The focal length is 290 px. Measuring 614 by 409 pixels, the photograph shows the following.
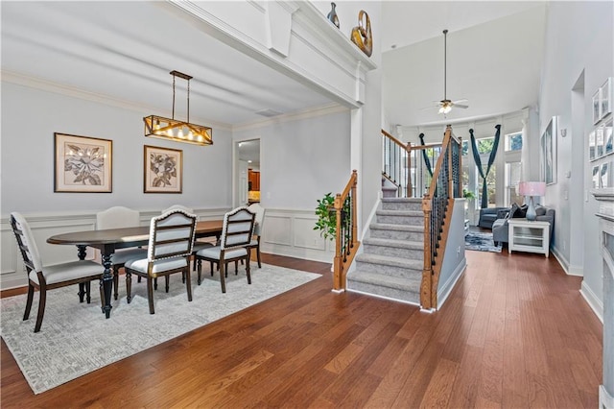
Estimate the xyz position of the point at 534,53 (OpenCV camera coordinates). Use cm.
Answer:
(521, -346, 661)

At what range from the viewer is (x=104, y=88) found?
419 centimetres

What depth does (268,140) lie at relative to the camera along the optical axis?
5.88 metres

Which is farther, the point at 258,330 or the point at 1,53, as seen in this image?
the point at 1,53

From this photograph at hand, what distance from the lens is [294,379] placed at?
177 centimetres

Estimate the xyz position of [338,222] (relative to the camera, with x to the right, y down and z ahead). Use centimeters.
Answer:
(38, 21, 348)

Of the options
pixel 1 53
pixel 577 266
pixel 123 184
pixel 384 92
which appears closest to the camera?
pixel 1 53

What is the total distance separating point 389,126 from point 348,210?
7435 mm

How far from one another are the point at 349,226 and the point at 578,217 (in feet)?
9.72

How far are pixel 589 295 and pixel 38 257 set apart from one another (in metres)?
5.14

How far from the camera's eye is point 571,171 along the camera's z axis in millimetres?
3857

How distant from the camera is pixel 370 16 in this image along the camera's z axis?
402cm

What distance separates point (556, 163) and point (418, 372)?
4.94m

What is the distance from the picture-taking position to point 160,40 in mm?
2922

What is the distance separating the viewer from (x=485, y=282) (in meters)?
3.70

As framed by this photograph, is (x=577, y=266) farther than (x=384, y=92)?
No

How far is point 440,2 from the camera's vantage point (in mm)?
4738

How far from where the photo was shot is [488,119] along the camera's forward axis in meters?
9.29

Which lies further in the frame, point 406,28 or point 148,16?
point 406,28

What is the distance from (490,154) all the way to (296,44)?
880cm

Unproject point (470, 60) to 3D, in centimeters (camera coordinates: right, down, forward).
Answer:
(393, -347, 695)

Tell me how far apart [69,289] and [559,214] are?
711cm

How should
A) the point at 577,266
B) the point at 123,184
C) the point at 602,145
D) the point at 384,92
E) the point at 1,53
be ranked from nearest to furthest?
1. the point at 602,145
2. the point at 1,53
3. the point at 577,266
4. the point at 123,184
5. the point at 384,92
